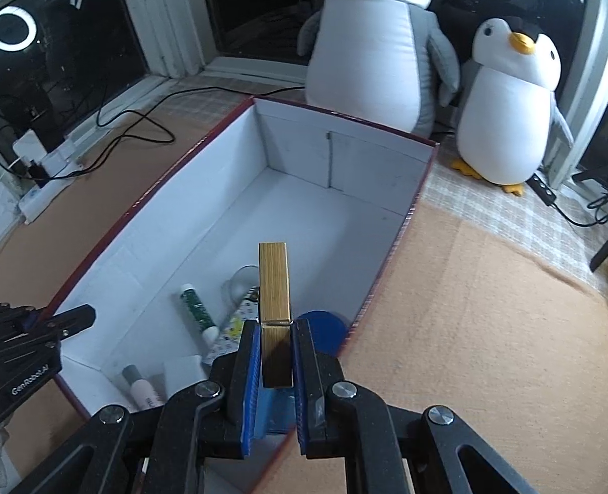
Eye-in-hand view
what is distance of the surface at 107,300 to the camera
222 mm
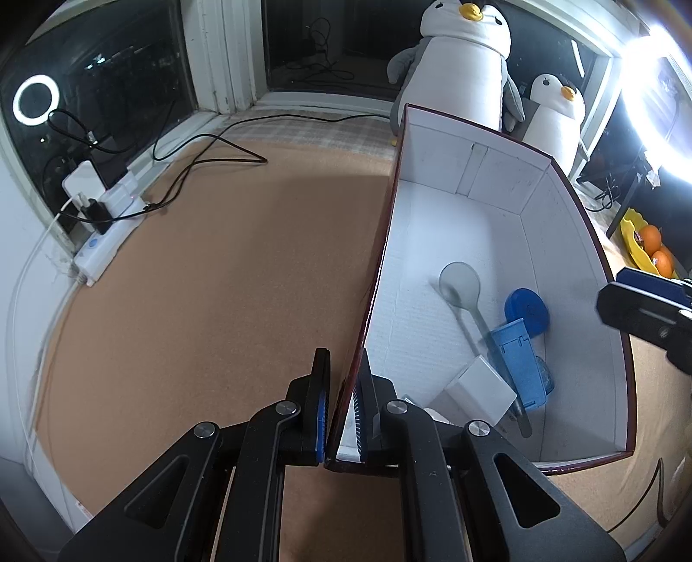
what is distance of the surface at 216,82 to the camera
364 mm
